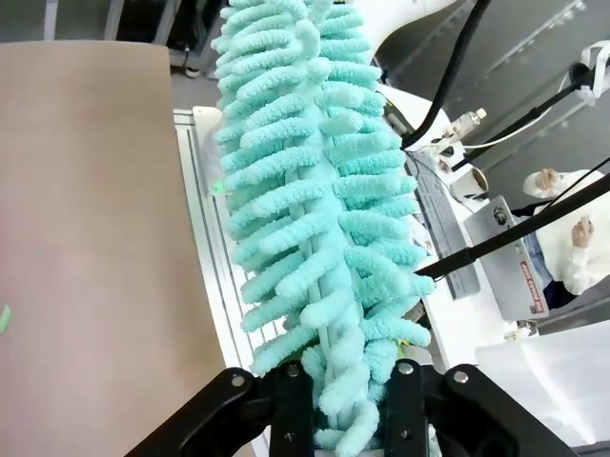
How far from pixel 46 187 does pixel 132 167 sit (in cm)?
14.2

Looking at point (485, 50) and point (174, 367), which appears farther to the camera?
point (485, 50)

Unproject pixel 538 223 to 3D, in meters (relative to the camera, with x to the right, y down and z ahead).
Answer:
(0.274, -0.012, 0.340)

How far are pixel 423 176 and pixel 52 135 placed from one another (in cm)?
87.6

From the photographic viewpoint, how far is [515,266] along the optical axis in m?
0.77

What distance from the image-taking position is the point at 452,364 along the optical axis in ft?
2.37

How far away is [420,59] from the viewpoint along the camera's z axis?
2223 millimetres

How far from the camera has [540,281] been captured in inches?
49.20

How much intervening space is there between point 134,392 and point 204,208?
39.7cm

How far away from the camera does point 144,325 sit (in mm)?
405

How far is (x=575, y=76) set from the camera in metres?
0.77

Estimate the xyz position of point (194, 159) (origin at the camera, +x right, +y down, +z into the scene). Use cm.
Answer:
(-23.6, -15.9, 70.5)

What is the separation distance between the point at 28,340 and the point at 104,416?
134mm

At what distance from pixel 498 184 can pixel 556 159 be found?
0.43 m

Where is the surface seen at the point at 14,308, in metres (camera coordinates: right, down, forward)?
(-0.363, 0.094, 0.314)

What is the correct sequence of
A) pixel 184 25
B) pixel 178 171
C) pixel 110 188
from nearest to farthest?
pixel 110 188
pixel 178 171
pixel 184 25

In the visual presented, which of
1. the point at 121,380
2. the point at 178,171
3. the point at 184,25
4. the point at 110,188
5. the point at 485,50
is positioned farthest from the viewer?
the point at 485,50

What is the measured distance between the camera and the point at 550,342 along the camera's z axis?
0.47 meters

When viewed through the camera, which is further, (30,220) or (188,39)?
(188,39)

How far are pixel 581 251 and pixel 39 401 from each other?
62.70 inches

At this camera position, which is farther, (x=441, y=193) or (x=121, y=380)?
(x=441, y=193)

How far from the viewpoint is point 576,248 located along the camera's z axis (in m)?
1.06

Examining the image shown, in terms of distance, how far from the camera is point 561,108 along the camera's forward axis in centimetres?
152.3
